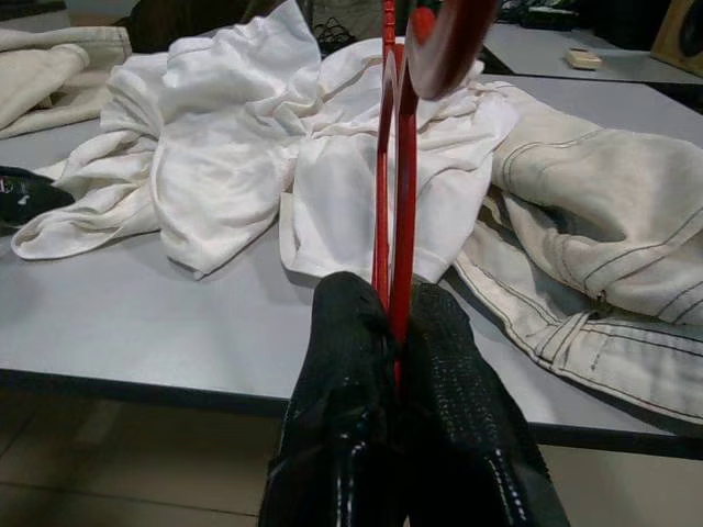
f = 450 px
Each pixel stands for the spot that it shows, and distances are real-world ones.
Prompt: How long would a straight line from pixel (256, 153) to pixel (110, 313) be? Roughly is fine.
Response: 16 cm.

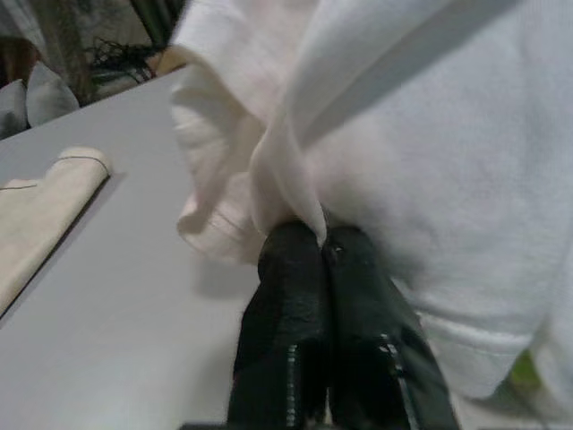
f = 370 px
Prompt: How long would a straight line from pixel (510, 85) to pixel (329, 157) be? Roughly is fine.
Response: 4 cm.

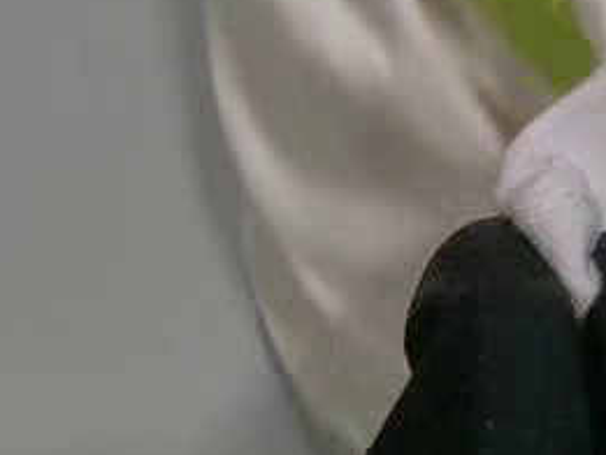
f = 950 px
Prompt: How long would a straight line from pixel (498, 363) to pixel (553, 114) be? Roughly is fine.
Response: 4 cm.

